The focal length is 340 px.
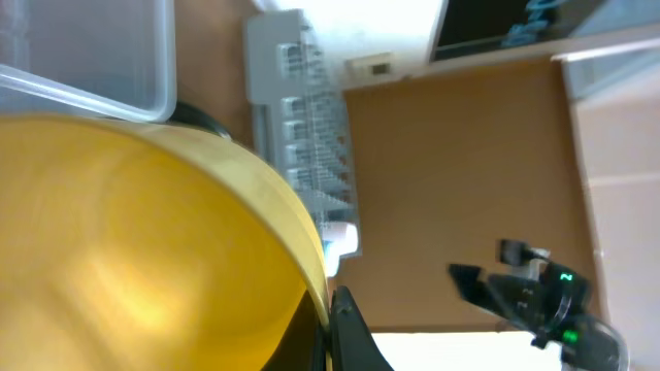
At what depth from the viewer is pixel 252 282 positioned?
5.63 inches

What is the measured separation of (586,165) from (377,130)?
0.673 metres

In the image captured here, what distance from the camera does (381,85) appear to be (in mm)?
1154

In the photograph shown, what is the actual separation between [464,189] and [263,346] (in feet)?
3.406

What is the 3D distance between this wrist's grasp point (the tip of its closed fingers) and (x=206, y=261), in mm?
72

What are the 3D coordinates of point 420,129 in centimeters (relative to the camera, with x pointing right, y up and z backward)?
(29.4, 18.9, -111.2)

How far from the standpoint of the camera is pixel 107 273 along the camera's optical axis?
13.1cm

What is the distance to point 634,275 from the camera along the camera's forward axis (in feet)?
3.321

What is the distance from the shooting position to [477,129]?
1079 millimetres

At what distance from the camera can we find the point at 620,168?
1.038 meters

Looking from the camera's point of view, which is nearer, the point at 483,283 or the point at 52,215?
the point at 52,215

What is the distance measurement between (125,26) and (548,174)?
1.132 metres

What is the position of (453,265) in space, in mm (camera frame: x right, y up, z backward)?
(221, -144, -606)

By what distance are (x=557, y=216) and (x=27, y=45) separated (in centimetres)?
120.9

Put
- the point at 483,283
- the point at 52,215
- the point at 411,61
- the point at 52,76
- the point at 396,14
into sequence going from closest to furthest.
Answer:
the point at 52,215
the point at 52,76
the point at 483,283
the point at 396,14
the point at 411,61

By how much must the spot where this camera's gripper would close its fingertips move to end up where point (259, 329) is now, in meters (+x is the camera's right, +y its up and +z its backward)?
(-0.030, -0.027, -0.047)

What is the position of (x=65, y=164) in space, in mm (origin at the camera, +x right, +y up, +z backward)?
(-86, 7, -107)

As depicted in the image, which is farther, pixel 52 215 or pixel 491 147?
pixel 491 147

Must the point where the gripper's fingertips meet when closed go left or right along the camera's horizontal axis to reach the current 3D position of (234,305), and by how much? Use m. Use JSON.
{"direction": "left", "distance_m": 0.041}

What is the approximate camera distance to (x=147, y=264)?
13.7 cm

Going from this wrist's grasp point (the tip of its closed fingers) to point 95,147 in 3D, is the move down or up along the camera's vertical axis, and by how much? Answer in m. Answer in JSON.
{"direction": "up", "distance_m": 0.046}

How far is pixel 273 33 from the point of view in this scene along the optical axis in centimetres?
56.2

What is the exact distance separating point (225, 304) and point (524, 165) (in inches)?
43.94

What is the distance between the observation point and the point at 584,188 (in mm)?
1004

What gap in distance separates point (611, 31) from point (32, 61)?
1.301 meters

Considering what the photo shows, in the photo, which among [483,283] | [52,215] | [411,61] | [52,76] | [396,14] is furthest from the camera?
[411,61]

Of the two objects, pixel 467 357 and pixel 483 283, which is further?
pixel 467 357
